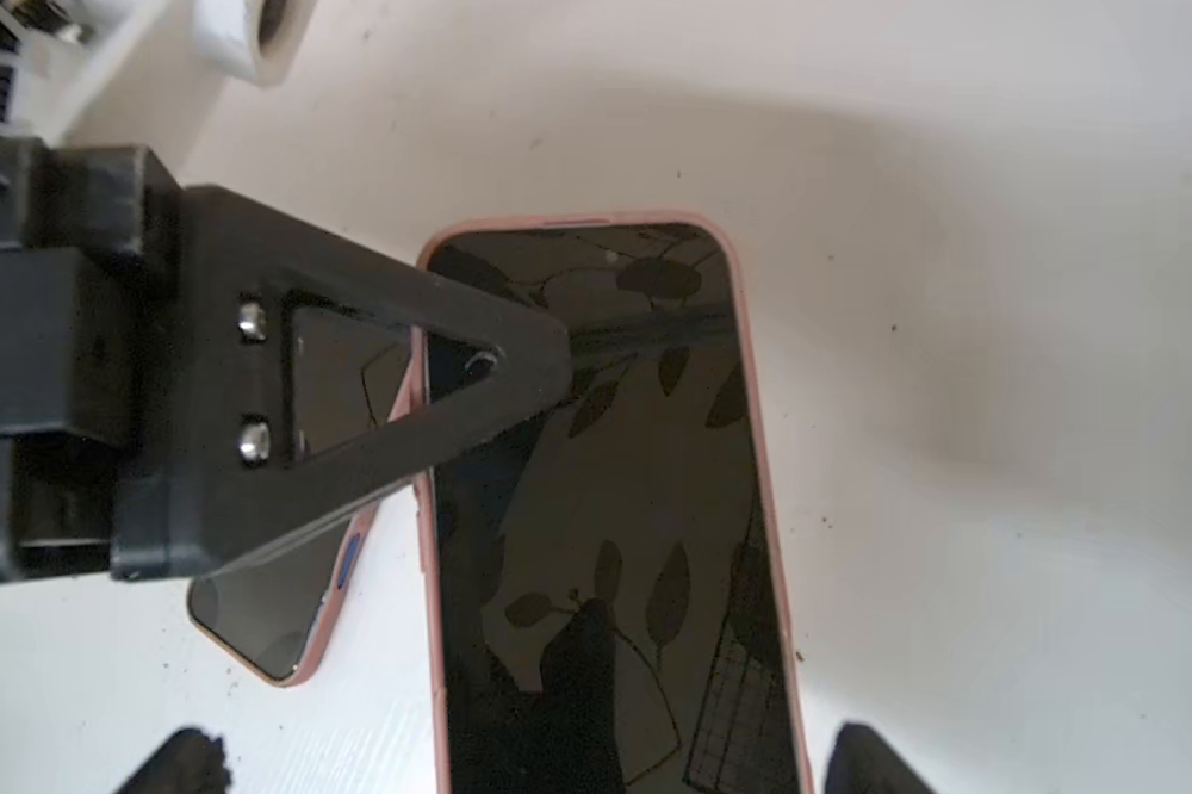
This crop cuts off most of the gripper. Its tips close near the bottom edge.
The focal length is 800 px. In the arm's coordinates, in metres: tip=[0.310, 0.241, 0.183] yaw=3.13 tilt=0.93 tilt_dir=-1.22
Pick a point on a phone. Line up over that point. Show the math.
Phone: pixel (624, 613)
Going straight down, the gripper lands at: (675, 730)
Offset right in the image ≈ -0.007 m
Offset up in the image ≈ 0.020 m
Image right, in the arm's axes = (cos(yaw), sin(yaw)) = (cos(3.13), sin(3.13)) = (-1.000, 0.012)
Image up, in the arm's axes = (-sin(yaw), cos(yaw)) = (-0.012, -1.000)
Move = offset right * image right + offset up * image up = -0.007 * (-1.000, 0.012) + 0.020 * (-0.012, -1.000) = (0.007, -0.020) m
New position = tip + move = (0.310, 0.241) + (0.007, -0.020) = (0.317, 0.221) m
Distance to move = sqrt(0.007^2 + (-0.020)^2) = 0.021 m
Already lined up (within 0.02 m)? 0.021 >= 0.02, so no
